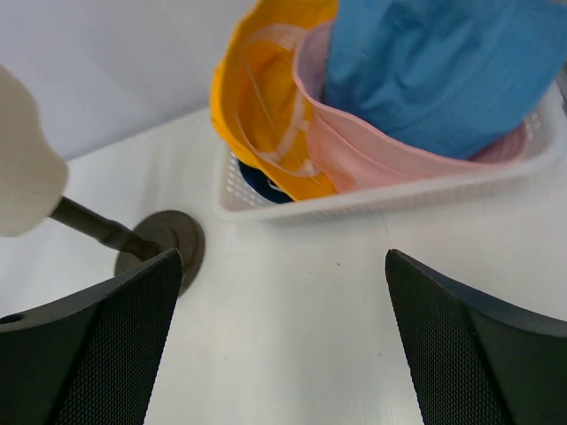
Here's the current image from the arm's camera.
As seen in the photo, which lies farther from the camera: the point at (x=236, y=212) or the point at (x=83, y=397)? The point at (x=236, y=212) lies farther out.
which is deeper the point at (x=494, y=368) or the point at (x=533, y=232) The point at (x=533, y=232) is the more distant one.
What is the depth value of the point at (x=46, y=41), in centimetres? I'd say 54.9 centimetres.
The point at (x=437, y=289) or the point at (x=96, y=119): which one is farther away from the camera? The point at (x=96, y=119) is the farther one.
